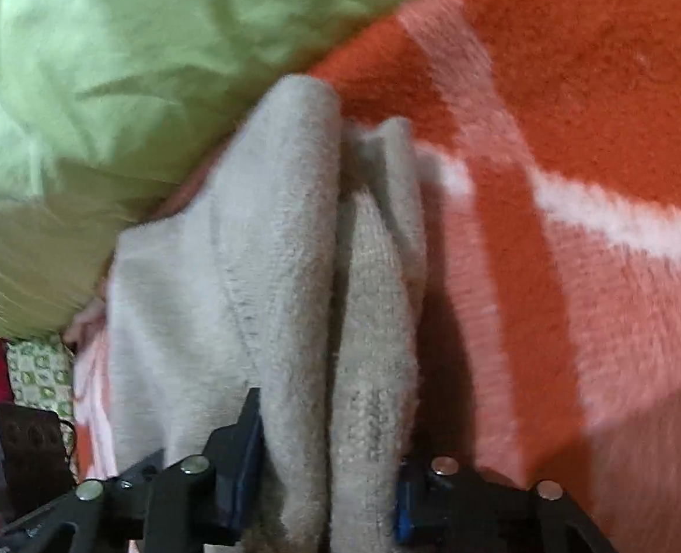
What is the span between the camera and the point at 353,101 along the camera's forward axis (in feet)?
0.485

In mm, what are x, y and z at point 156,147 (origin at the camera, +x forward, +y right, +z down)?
(188, -110, -81)

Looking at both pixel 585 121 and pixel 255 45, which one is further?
pixel 255 45

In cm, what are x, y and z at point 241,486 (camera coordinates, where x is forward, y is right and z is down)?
(7.0, -2.3, 4.8)

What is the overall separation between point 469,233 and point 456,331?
30mm

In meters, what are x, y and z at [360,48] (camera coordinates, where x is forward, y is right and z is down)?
(0.139, 0.010, -0.105)

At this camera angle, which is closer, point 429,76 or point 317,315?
point 317,315

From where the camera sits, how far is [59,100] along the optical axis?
15.4 centimetres

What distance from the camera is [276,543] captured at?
0.074 metres

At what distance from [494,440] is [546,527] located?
0.031m

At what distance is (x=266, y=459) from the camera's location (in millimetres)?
84

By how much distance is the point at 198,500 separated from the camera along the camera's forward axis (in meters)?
0.064

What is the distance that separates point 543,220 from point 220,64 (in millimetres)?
161

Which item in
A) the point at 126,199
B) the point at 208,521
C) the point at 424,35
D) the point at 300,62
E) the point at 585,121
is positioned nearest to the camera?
the point at 208,521

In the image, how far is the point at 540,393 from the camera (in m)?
0.078

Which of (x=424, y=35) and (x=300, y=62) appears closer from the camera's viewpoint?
(x=424, y=35)

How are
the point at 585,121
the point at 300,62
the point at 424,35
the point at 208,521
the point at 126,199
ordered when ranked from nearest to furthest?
the point at 208,521 < the point at 585,121 < the point at 424,35 < the point at 300,62 < the point at 126,199

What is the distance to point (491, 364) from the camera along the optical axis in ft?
0.295

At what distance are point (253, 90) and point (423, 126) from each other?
0.095m

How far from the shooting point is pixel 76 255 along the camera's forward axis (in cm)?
29.0

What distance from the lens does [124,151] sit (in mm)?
184

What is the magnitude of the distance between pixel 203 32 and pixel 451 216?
14.6 centimetres

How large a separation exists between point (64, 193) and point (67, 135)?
5.8 cm
